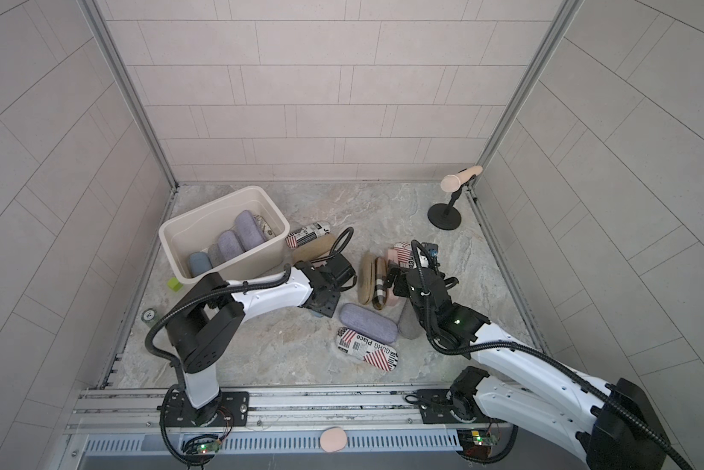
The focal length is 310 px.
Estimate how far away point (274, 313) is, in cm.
89.2
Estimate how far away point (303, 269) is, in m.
0.64
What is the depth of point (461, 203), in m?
1.16
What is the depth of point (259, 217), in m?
1.03
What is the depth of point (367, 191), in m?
1.21
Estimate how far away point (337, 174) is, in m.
1.24
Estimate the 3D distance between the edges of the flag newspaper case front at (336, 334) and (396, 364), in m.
0.16
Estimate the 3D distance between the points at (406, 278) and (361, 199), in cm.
49.5
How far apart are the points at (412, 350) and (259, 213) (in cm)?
59.8
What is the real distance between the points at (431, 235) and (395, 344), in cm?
39.7
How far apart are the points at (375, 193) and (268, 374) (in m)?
0.72
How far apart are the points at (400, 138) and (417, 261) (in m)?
0.64
